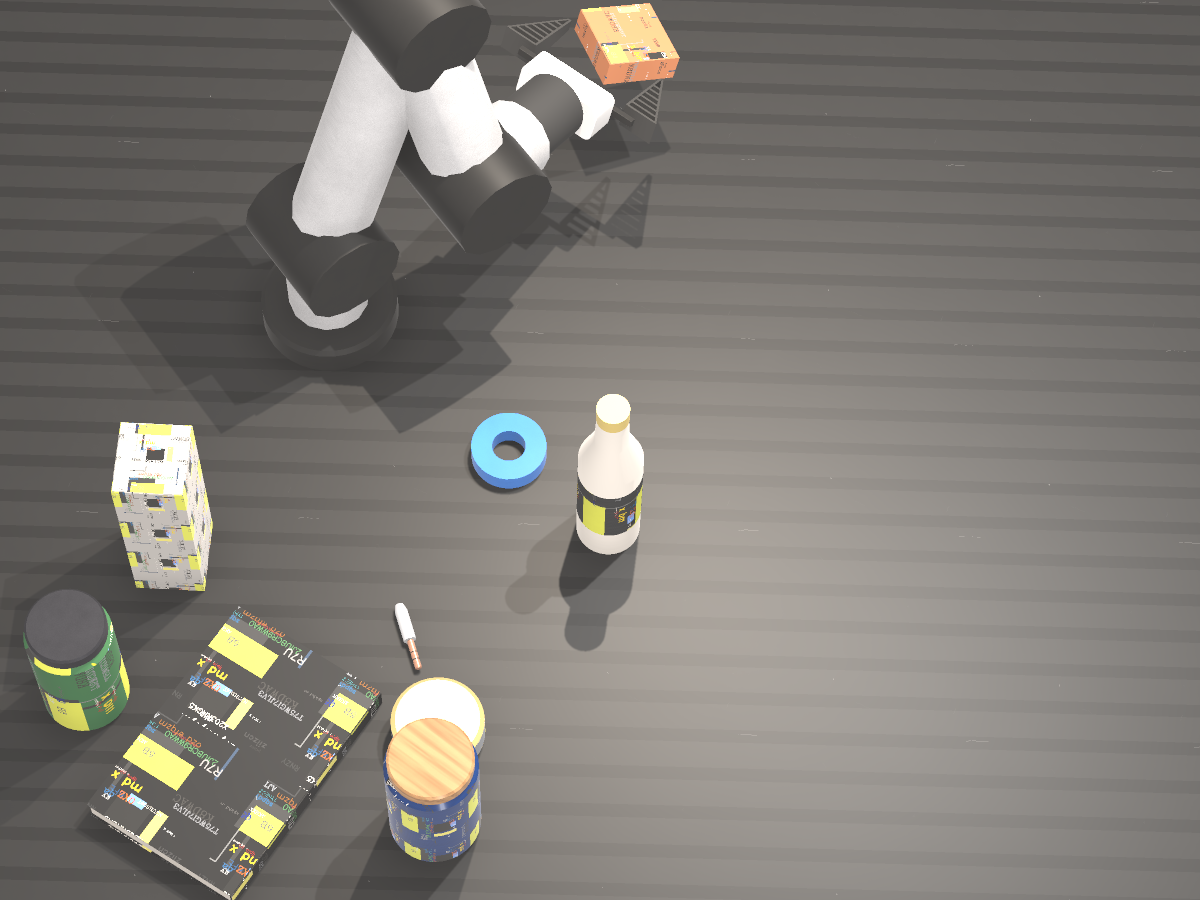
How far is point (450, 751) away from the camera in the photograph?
2653mm

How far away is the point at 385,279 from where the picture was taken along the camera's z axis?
292.0cm

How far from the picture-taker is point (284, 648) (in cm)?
283.3

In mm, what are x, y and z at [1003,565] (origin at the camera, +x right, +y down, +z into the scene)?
(379, 109, 2911)

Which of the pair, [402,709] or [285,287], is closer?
[402,709]

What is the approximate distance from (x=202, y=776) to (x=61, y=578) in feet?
0.832

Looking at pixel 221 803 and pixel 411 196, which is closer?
pixel 221 803

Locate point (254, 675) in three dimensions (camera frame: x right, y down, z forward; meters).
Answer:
(-0.314, 0.205, 2.820)

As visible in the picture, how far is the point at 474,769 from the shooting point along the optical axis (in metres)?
2.660

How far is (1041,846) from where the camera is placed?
278.2cm

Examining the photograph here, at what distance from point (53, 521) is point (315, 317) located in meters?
0.314

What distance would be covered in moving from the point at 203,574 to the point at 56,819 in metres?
0.264

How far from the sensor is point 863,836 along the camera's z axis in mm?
2783

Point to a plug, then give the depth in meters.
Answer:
(407, 632), 2.856 meters

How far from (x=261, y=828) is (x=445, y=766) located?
209 millimetres

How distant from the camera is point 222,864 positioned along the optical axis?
273.5cm

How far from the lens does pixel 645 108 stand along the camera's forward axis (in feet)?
9.606
